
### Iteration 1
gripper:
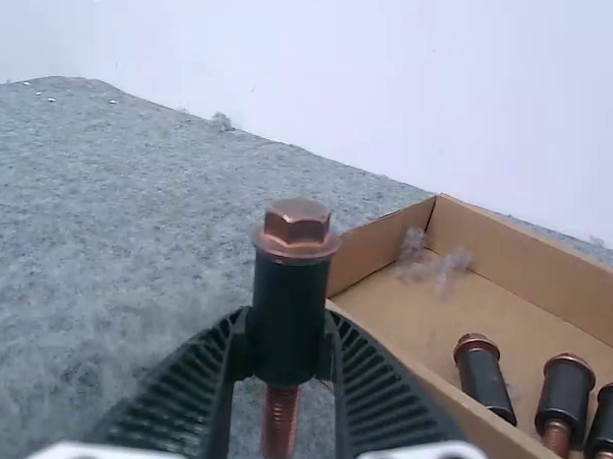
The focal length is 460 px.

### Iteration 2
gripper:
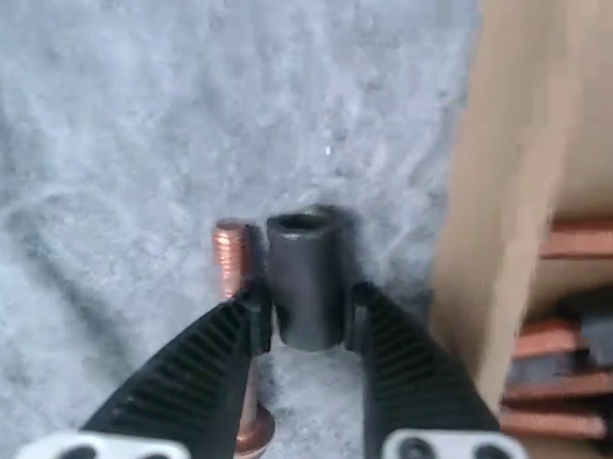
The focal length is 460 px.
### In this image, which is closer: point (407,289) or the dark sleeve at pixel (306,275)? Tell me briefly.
Closer: the dark sleeve at pixel (306,275)

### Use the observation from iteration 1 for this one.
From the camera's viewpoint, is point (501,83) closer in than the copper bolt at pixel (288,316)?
no

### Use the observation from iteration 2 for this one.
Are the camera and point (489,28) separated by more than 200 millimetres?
no

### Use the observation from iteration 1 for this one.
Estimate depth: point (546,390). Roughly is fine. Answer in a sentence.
That's 202 millimetres.

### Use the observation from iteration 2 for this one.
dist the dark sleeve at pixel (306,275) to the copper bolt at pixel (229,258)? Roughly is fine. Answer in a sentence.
The distance is about 22 millimetres.

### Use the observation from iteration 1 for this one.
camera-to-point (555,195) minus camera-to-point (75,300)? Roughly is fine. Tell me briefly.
151 millimetres behind.

